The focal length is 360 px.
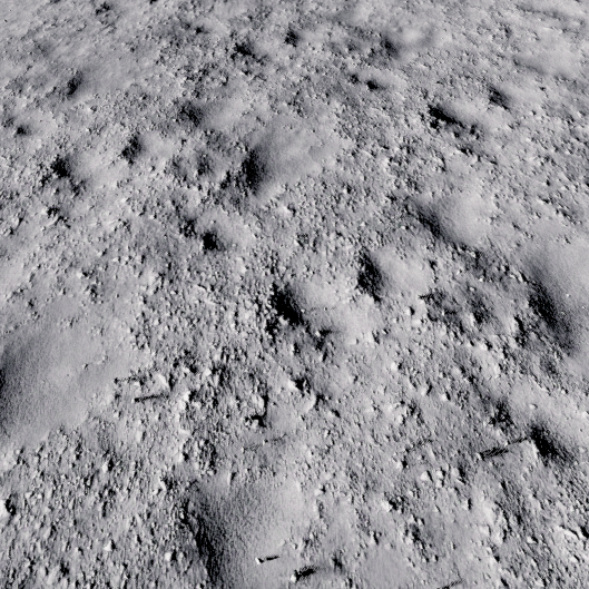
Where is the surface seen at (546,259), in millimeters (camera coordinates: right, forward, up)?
(2954, 4095, 406)

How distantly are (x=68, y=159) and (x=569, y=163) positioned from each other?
284 inches

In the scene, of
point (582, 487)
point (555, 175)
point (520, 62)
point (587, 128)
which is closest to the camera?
point (582, 487)

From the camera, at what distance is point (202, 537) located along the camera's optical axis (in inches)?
117

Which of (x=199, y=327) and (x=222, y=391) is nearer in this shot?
(x=222, y=391)

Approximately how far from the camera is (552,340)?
3.62 meters

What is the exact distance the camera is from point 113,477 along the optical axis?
10.6 feet

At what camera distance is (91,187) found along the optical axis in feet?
16.7

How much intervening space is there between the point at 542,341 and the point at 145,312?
4284 mm

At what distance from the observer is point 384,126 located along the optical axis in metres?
5.54

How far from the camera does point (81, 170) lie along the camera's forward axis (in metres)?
5.29

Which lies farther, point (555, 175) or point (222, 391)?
point (555, 175)

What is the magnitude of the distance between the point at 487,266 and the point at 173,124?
16.8 feet

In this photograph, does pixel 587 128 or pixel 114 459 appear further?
pixel 587 128

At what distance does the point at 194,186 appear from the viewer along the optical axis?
502 centimetres

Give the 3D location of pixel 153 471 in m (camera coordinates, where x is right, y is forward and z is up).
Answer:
(-1.27, 3.24, -1.59)

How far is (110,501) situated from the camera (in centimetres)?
314

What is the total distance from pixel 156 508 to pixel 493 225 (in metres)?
4.75

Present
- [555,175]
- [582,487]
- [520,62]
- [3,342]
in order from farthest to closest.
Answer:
[520,62] → [555,175] → [3,342] → [582,487]

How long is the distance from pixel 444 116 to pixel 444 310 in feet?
11.4

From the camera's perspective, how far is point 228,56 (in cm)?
690

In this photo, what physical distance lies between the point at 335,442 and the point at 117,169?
477cm

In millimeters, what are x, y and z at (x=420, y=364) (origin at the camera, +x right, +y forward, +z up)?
(1288, 3599, -715)
